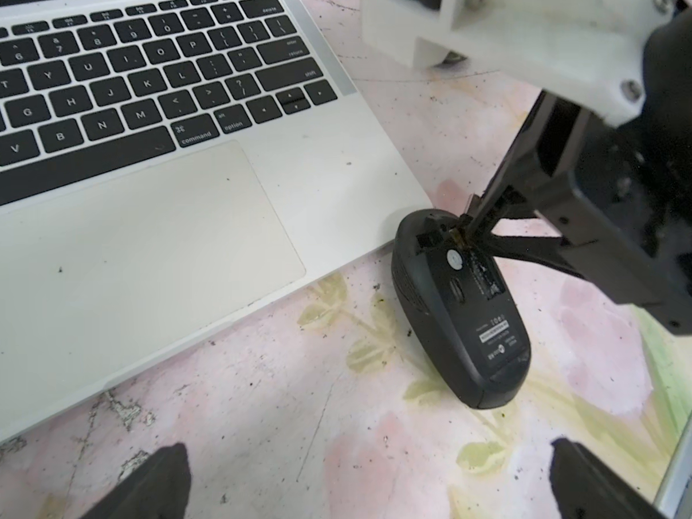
**Question:** Pixel (177, 113) and the black oval mouse near (466, 318): which one is nearer to the camera?
**Answer:** black oval mouse near (466, 318)

**Question:** Pixel (619, 232) and pixel (169, 81): which one is nearer to the camera?
**Answer:** pixel (619, 232)

**Question:** Pixel (342, 451) and pixel (235, 30): which one is nearer to the camera?
**Answer:** pixel (342, 451)

**Question:** Need depth of pixel (24, 105) from the camera. (Unit: inches) Roughly is fine. Digits only.
**Answer:** 8

**Question:** Give me the depth of pixel (444, 282). (Unit: inches) Roughly is fine. Digits only.
**Answer:** 7

**Question:** Please compute the straight-line distance between the black oval mouse near (466, 318) and pixel (24, 105). (Unit: inches) Roughly is fine. Digits only.
**Answer:** 9

